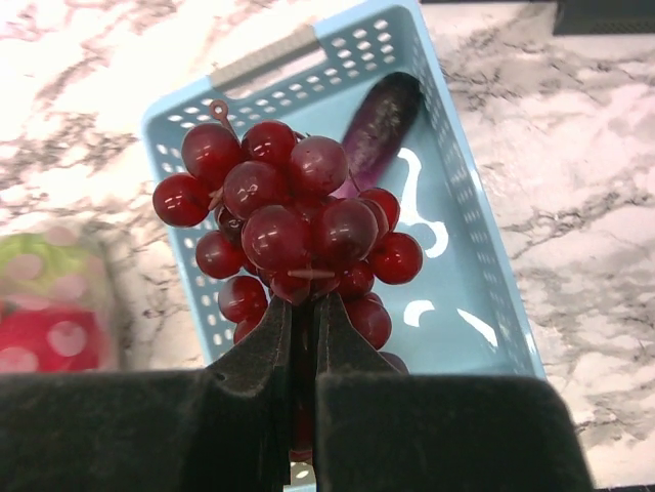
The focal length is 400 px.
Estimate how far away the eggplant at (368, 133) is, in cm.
29.6
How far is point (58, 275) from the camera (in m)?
0.331
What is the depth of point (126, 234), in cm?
39.4
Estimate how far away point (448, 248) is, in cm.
31.8
